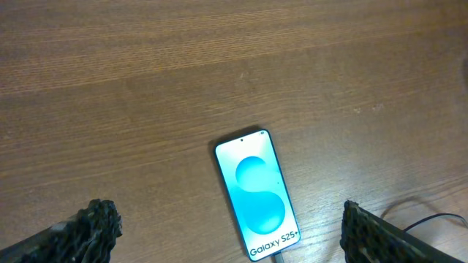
> How far the fingers are from the phone located at (246, 154)? Give it in centimeters. Leave out the unit.
20.3
